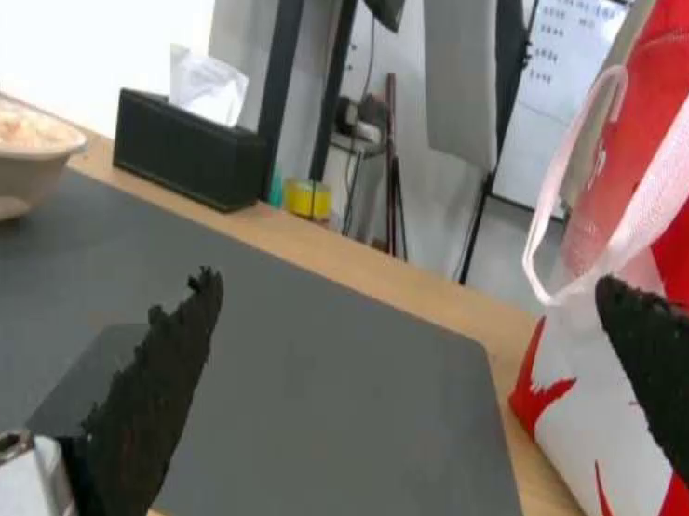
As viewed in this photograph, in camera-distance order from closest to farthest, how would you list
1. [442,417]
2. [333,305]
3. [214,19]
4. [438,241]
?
1. [442,417]
2. [333,305]
3. [214,19]
4. [438,241]

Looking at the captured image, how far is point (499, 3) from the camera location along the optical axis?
5.085ft

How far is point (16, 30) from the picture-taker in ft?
3.113

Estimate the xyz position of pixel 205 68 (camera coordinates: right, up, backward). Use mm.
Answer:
(-223, 229, -754)

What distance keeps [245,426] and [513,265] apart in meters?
2.795

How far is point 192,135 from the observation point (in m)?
0.753

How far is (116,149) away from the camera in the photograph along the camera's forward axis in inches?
31.48

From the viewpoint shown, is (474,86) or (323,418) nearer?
(323,418)

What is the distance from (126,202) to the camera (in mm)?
610

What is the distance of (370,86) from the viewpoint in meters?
2.905

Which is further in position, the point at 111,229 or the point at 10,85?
the point at 10,85

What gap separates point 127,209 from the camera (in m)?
0.591

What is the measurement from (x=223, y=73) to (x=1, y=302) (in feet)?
1.513

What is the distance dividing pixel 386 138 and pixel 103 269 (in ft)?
7.704

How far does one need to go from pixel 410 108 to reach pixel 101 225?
101.35 inches

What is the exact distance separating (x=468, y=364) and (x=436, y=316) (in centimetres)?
10.2

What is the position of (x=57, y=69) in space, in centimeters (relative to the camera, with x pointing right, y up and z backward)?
(-56.8, 28.1, -94.2)

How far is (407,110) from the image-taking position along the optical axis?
291.6 centimetres

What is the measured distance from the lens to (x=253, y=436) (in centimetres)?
34.1

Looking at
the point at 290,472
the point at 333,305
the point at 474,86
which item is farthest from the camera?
the point at 474,86

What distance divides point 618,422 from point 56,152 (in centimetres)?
53.3

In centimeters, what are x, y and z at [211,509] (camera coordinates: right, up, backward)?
(-8.3, -11.8, -28.1)
